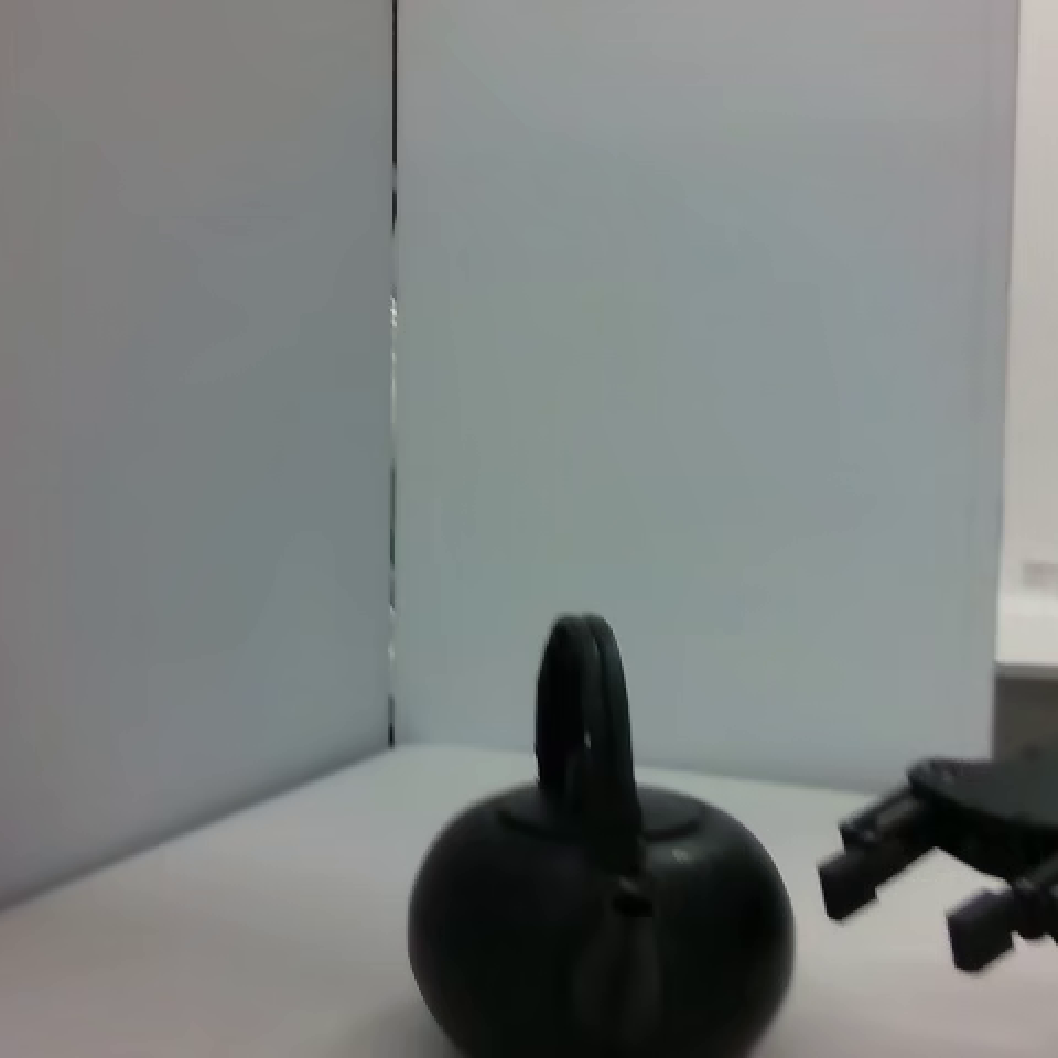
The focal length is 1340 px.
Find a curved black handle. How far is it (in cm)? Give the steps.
Position in the image: (580, 715)
Opposite edges: (568, 618), (597, 865)
Size in the image = √((597 - 568)² + (865 - 618)²) = 249 px
Real size ≈ 8.4 cm
Distance = focal length × real size / size in the image = 1340 × 8.4 / 249 = 45.2 cm
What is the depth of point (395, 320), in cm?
97.0
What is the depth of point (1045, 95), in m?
2.165
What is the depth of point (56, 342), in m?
0.655
